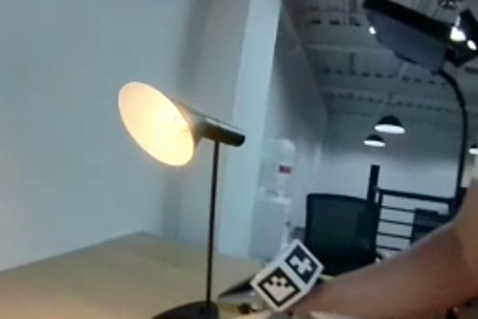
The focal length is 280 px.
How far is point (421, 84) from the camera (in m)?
3.624
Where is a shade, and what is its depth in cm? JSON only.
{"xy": [138, 112], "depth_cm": 43.1}
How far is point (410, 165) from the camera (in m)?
3.834
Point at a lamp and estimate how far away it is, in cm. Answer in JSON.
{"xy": [175, 136], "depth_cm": 44.3}
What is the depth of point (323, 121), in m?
4.184
